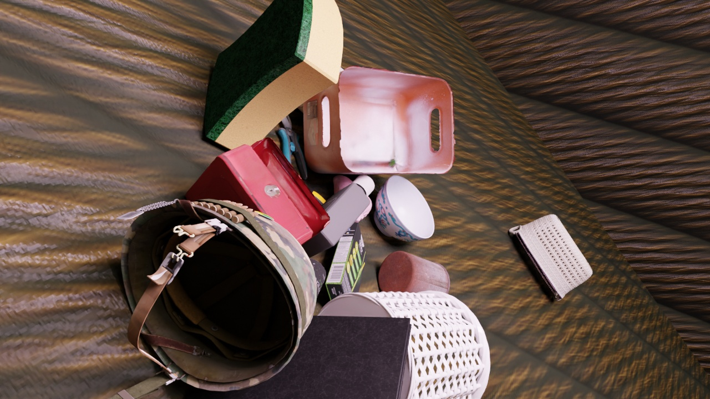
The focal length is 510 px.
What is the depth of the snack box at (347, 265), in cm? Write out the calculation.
Endpoints: (356, 223), (339, 295)
Physical size ≈ 12.2 cm
Size in the image = √((356 - 339)² + (295 - 223)²) = 74 px
Distance = focal length · physical size / size in the image = 510 · 12.2 / 74 = 84.1 cm
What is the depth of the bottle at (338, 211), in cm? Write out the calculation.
Endpoints: (303, 248), (374, 182)
Physical size ≈ 15.9 cm
Size in the image = √((374 - 303)² + (248 - 182)²) = 97 px
Distance = focal length · physical size / size in the image = 510 · 15.9 / 97 = 83.6 cm
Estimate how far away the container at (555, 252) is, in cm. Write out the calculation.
Endpoints: (530, 222), (576, 287)
Physical size ≈ 24.1 cm
Size in the image = √((576 - 530)² + (287 - 222)²) = 80 px
Distance = focal length · physical size / size in the image = 510 · 24.1 / 80 = 153.6 cm
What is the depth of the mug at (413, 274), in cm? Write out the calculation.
Endpoints: (377, 274), (449, 276)
Physical size ≈ 13.5 cm
Size in the image = √((449 - 377)² + (276 - 274)²) = 72 px
Distance = focal length · physical size / size in the image = 510 · 13.5 / 72 = 95.6 cm
